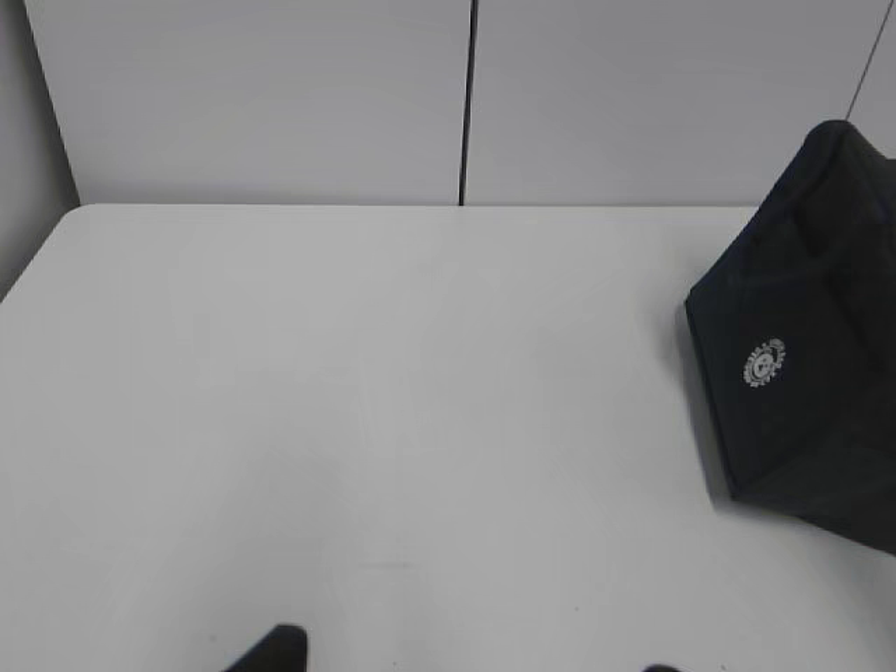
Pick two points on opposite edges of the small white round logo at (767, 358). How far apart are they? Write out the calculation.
True size: about 3.3 cm
Opposite edges: (745, 381), (783, 343)
Size in pixels = sqrt((783 - 745)^2 + (381 - 343)^2) = 54 px
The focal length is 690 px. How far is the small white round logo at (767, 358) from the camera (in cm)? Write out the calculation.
Depth = focal length * true size / size in pixels = 690 * 3.3 / 54 = 42.2 cm
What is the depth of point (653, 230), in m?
0.606
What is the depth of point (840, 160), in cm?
38.8
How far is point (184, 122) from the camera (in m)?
0.625
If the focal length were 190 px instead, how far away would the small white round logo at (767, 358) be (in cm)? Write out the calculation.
Depth = focal length * true size / size in pixels = 190 * 3.3 / 54 = 11.6 cm
